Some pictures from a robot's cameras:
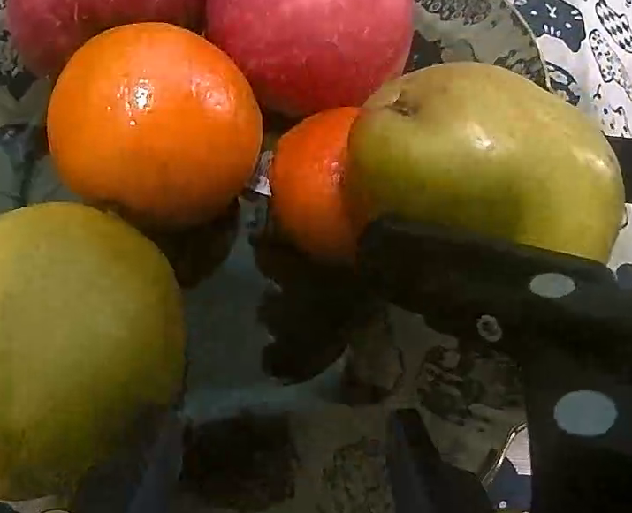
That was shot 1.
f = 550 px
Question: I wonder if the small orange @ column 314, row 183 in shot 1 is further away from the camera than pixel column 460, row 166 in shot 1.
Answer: Yes.

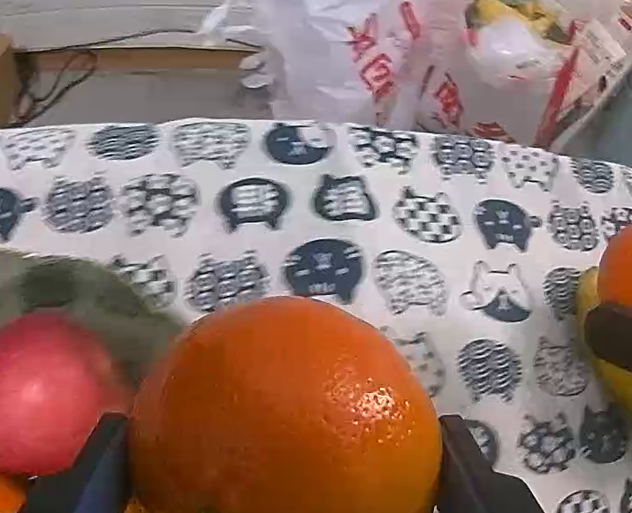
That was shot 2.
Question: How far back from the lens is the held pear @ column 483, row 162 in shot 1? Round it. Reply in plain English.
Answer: I'd estimate 10 cm.

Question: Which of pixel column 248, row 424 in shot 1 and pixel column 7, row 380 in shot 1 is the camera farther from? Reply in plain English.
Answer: It's pixel column 248, row 424 in shot 1.

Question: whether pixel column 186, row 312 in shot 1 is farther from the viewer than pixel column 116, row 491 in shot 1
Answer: Yes.

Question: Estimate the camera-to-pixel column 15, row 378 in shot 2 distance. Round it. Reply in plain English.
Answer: Pixel column 15, row 378 in shot 2 sits about 18 cm away.

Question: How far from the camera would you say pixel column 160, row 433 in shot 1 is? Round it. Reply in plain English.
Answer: Roughly 10 cm from the viewpoint.

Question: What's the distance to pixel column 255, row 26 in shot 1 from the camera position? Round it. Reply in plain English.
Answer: Pixel column 255, row 26 in shot 1 sits about 15 cm away.

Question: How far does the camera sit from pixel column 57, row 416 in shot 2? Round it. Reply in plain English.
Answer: That's 18 cm.

